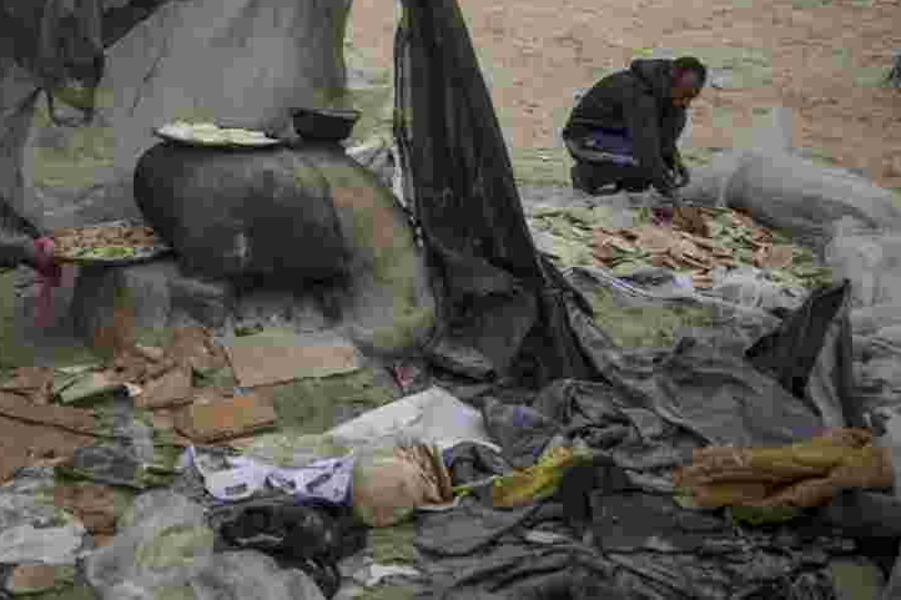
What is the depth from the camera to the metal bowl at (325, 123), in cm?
455.9
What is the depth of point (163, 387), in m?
3.826
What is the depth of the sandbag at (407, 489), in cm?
319.9
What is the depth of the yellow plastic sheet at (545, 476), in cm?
322.5
